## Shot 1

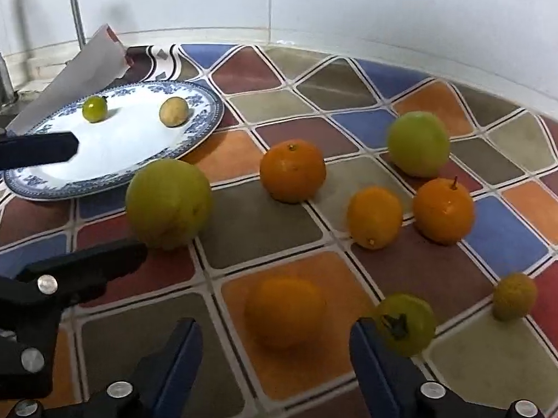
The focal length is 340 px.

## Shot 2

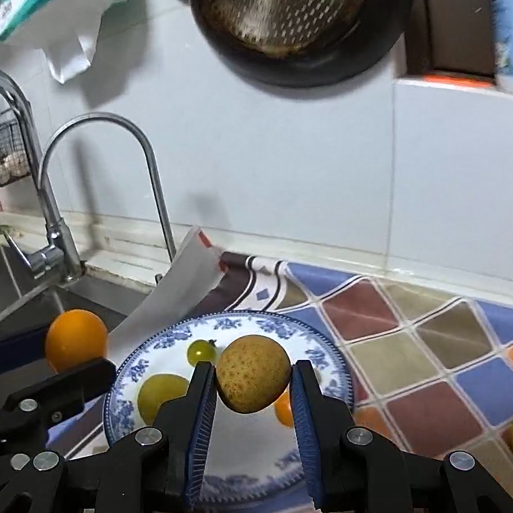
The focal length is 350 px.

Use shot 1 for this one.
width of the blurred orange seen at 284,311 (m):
0.037
